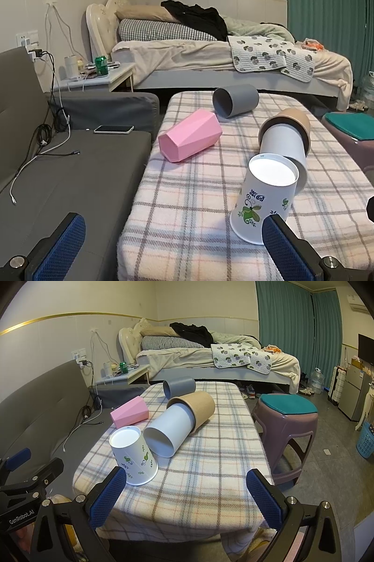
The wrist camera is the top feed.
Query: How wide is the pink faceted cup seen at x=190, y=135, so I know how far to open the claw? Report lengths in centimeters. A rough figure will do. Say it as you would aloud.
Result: Six centimetres
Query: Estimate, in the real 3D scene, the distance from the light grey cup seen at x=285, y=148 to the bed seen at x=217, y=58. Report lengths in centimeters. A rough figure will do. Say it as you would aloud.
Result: One hundred thirty-eight centimetres
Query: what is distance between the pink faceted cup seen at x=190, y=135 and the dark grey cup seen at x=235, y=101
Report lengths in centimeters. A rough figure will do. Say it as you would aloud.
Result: Eighteen centimetres
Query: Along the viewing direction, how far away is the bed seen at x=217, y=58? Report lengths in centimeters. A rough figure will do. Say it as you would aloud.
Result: One hundred forty-five centimetres
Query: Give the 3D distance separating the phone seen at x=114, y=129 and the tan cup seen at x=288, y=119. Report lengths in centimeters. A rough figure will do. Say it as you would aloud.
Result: Seventy-four centimetres
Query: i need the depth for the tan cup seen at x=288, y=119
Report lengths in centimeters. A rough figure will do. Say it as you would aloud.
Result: Thirty centimetres
